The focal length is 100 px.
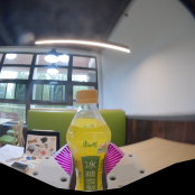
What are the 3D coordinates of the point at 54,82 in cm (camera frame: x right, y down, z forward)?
(-119.2, -43.6, 252.5)

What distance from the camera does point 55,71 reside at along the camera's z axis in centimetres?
252.3

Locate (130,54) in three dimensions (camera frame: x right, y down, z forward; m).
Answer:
(0.585, -0.751, 1.519)

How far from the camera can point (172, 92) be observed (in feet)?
2.67

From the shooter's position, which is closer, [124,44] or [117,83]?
[124,44]

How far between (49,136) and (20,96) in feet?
7.62

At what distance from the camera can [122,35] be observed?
1677 mm

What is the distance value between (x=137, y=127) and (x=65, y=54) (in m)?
2.71

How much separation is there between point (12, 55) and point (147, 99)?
11.554 ft

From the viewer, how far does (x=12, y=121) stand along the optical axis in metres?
1.70

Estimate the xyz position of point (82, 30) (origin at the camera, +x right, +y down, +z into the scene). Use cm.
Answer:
(-36.5, -182.7, 218.6)

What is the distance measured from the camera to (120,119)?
127.8cm

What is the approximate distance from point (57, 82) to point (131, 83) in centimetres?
196.9

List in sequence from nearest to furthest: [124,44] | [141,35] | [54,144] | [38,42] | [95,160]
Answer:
[95,160] → [54,144] → [38,42] → [141,35] → [124,44]

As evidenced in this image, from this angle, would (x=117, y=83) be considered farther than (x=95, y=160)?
Yes

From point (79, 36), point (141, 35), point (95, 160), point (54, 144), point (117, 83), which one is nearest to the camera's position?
point (95, 160)

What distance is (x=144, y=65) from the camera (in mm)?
1244

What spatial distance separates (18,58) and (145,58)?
3123 millimetres

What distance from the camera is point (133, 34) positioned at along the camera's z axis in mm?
1352

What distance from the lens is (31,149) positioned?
438mm

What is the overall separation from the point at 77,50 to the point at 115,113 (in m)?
2.42

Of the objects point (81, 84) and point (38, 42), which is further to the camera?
point (81, 84)

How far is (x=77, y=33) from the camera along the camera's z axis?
2.24 meters
